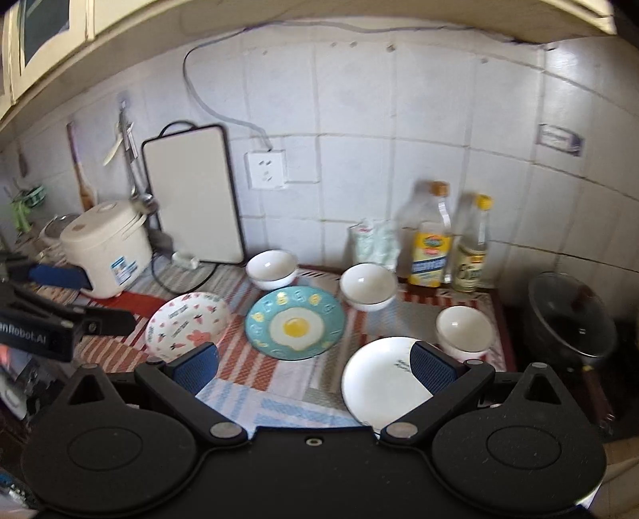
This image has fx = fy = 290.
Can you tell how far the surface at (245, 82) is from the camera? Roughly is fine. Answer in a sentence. The distance between the lens and the surface at (245, 82) is 51 cm.
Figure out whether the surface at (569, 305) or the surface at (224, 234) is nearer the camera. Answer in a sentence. Weighing the surface at (224, 234) against the surface at (569, 305) for camera distance, the nearer is the surface at (569, 305).
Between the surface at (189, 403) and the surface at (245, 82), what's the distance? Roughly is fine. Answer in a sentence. The Euclidean distance from the surface at (189, 403) to the surface at (245, 82) measures 63 cm.
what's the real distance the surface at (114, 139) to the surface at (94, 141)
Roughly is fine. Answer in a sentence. The surface at (94, 141) lies at a distance from the surface at (114, 139) of about 11 cm.
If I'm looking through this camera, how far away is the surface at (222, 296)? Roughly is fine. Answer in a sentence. From the lens, the surface at (222, 296) is about 68 cm away.
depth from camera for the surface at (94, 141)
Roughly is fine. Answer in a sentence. The camera sees the surface at (94, 141) at a depth of 66 cm.
